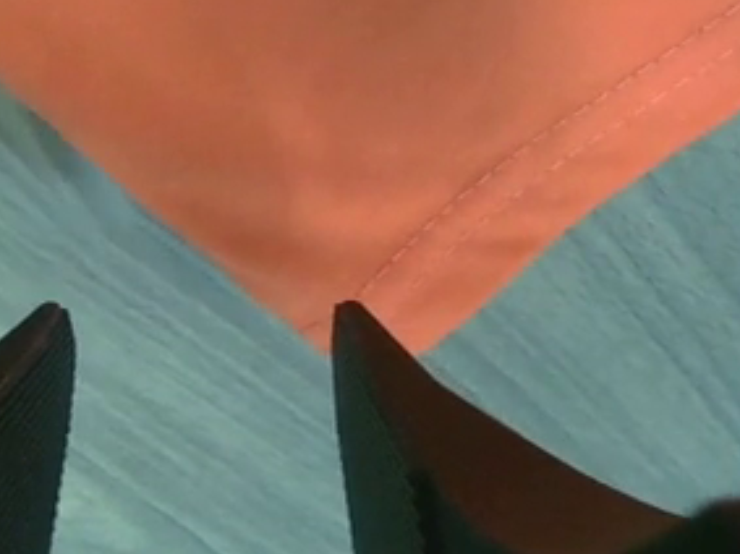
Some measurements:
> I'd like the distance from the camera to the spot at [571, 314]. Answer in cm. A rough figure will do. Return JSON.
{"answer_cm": 21}
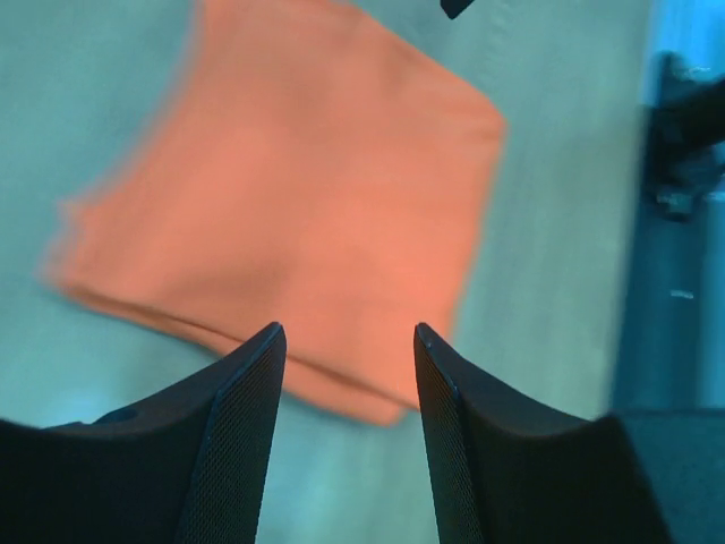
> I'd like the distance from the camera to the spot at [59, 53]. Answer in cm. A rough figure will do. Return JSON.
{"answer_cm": 23}
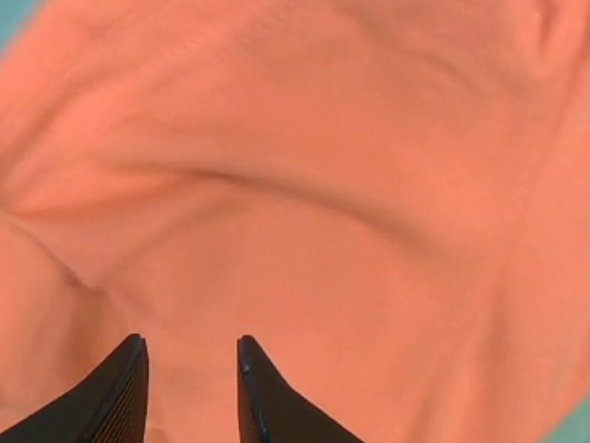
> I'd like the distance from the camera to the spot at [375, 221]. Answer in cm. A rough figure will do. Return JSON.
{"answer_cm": 21}
